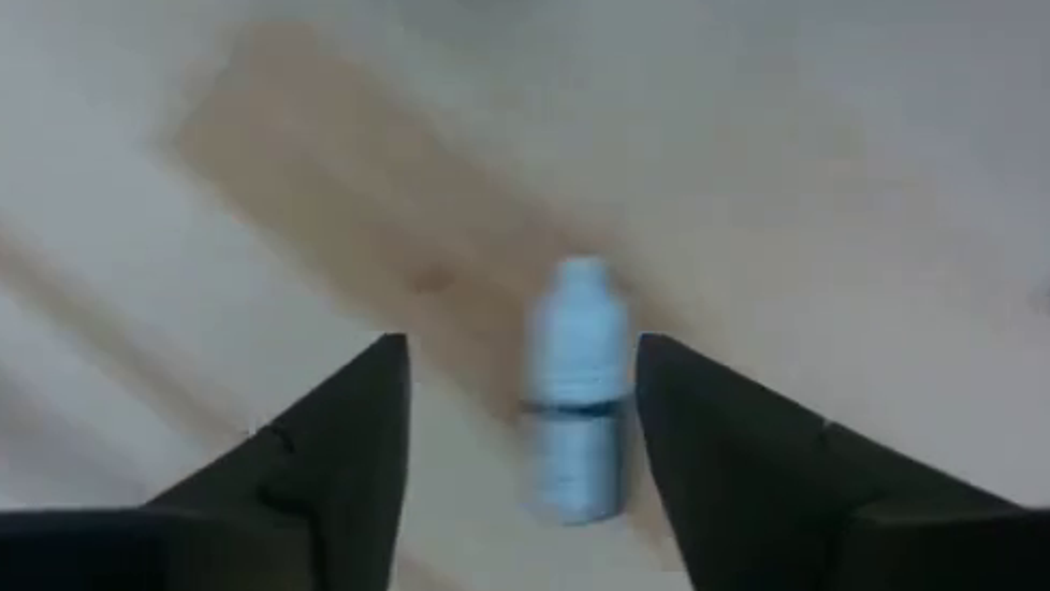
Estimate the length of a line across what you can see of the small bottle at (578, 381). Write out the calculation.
True span: about 5.1 cm
Edge pixels: (578, 256), (578, 523)
Apparent span = 523 - 256 = 267 px
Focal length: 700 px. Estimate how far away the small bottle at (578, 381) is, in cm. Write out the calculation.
Depth = focal length * true span / apparent span = 700 * 5.1 / 267 = 13.4 cm
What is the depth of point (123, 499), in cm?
15.6
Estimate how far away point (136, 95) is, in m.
0.138
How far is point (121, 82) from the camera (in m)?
0.138
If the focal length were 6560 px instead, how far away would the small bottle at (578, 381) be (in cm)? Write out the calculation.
Depth = focal length * true span / apparent span = 6560 * 5.1 / 267 = 125.3 cm
